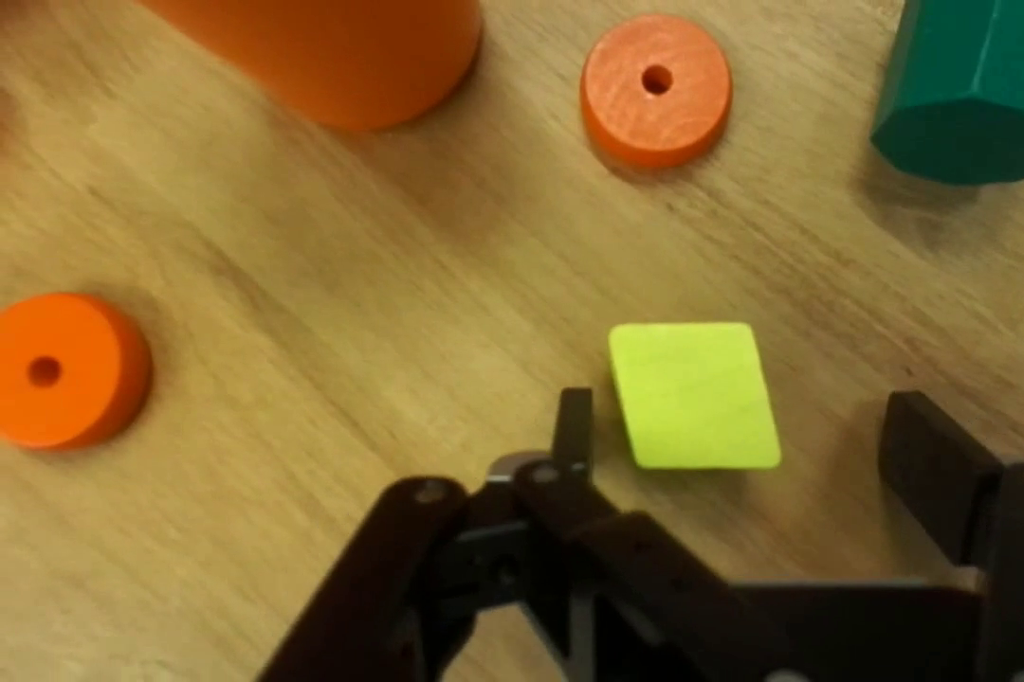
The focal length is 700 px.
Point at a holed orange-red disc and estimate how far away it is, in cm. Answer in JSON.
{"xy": [654, 109], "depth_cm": 16.6}
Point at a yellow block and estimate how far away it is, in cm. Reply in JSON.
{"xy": [697, 397], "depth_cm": 13.3}
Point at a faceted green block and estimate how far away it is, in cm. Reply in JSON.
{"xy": [981, 90], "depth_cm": 13.9}
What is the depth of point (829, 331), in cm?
17.1
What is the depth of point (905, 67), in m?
0.152
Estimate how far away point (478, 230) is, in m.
0.174
